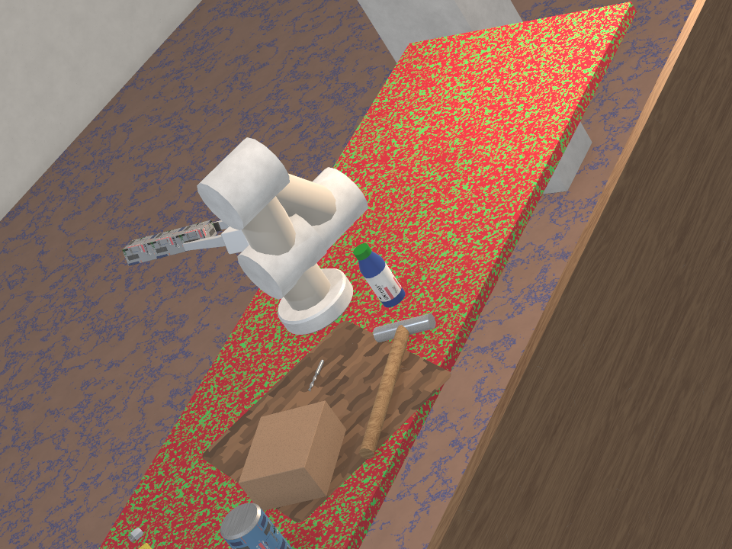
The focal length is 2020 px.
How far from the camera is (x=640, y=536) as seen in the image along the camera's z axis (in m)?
3.230

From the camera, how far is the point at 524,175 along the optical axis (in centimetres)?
368.6

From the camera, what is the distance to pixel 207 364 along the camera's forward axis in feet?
17.644

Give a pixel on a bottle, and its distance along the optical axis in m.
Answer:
(379, 276), 3.548 m

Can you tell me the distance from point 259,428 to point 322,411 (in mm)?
123

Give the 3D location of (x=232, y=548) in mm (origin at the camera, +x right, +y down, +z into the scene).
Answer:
(-207, 427, 3157)

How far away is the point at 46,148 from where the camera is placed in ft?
22.301

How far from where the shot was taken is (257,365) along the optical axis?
366.7 cm

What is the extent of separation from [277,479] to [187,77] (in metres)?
3.680

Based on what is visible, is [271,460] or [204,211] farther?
[204,211]

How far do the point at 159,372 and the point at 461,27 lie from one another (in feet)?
4.320

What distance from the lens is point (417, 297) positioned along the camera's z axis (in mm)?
3567

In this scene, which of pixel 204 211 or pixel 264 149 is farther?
pixel 204 211

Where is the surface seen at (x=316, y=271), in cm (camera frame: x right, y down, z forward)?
(-9.0, -0.5, 363.9)

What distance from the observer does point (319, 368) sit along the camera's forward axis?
3548mm

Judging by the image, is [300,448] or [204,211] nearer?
[300,448]

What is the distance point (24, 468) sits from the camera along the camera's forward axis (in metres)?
5.457

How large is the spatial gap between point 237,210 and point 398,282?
13.20 inches
